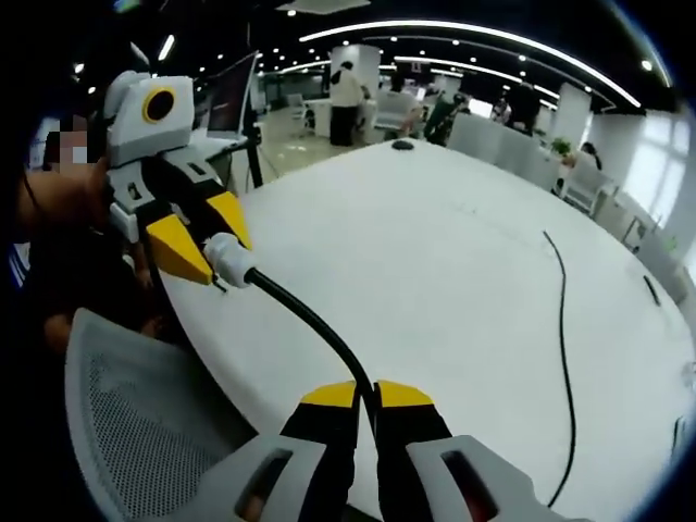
Give the depth of the point at (388, 153) relative to the camera. -> 796mm.
The point at (243, 451) further away than the point at (460, 357)? Yes or no? -> No.
Find the depth of the point at (287, 153). -> 3045mm.
